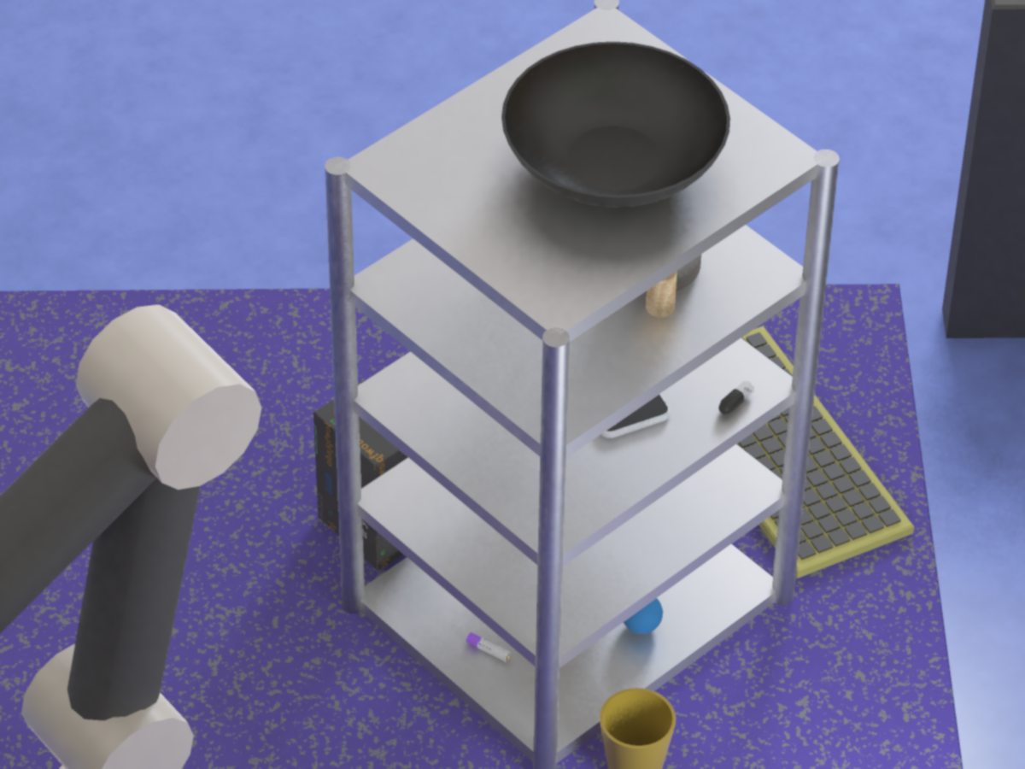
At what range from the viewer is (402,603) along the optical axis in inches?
134.78

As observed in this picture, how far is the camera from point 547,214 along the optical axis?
2.98 meters

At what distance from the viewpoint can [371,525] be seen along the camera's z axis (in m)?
3.32

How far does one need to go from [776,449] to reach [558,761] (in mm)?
433

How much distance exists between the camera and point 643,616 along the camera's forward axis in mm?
3373

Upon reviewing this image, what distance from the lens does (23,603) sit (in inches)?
114.29

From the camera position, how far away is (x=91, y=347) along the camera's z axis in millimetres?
2916

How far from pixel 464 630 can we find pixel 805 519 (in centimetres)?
35.9

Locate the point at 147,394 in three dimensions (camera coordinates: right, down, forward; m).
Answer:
(-0.292, 0.008, 2.876)

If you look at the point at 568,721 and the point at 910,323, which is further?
the point at 910,323

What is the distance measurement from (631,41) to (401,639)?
0.64 meters

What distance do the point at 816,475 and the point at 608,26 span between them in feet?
1.98

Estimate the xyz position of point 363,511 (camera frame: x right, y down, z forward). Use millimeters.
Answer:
(-138, 117, 3321)

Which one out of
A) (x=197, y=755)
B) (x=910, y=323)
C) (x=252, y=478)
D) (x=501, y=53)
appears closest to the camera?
(x=197, y=755)

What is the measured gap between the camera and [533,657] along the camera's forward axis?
320.7cm

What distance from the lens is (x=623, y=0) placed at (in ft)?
17.91

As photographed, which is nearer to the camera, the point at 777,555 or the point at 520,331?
the point at 520,331

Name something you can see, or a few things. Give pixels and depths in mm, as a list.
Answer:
- bowl [615, 123]: 3052 mm
- cup [636, 729]: 3309 mm
